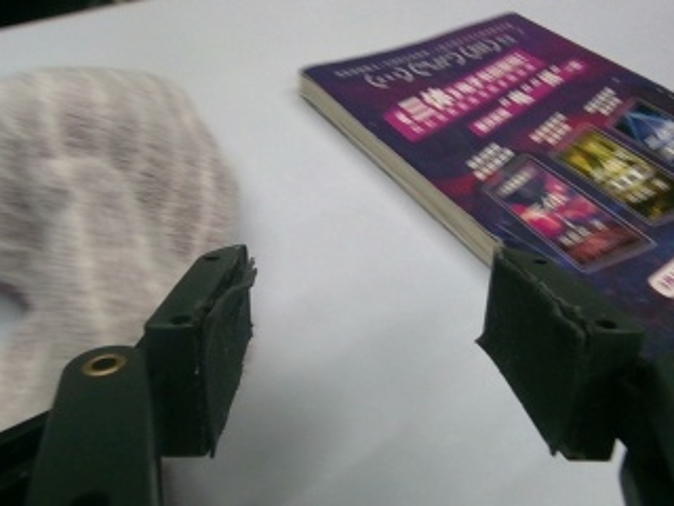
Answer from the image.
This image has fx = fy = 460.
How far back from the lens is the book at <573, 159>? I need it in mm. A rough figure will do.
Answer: 234
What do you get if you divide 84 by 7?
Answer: Twelve
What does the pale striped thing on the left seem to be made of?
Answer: It seems to be made of soft, fuzzy fabric.
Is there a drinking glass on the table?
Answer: No, there is no drinking glass in view.
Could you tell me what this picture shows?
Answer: Two black gripper fingers reach over a white surface, with a soft, pale striped fabric item on the left and a purple-covered book on the right.
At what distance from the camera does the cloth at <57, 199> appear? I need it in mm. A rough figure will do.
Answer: 138
